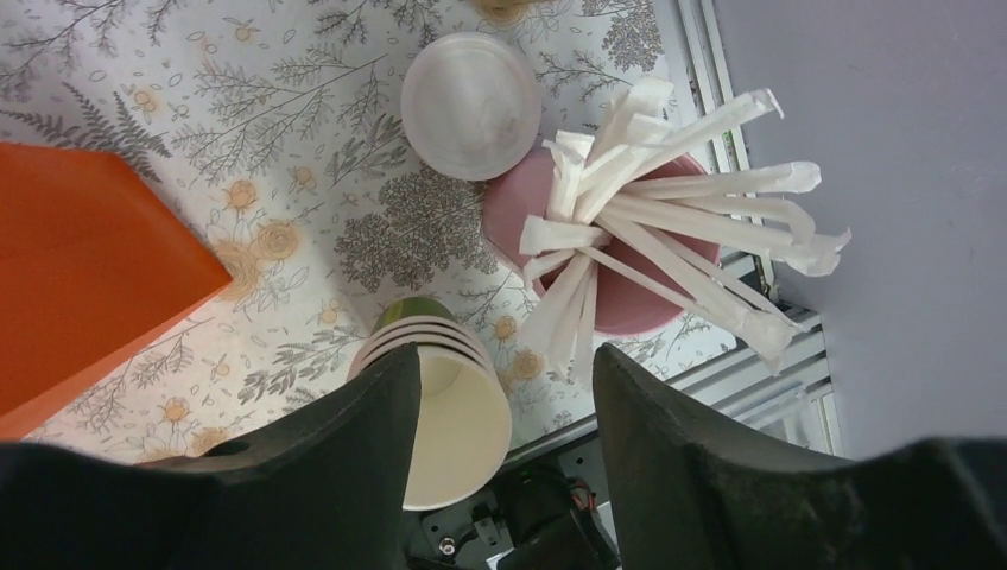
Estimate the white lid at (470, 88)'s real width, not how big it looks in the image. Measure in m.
0.091
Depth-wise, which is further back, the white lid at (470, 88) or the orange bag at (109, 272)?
white lid
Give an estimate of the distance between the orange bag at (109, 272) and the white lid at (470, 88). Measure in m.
0.232
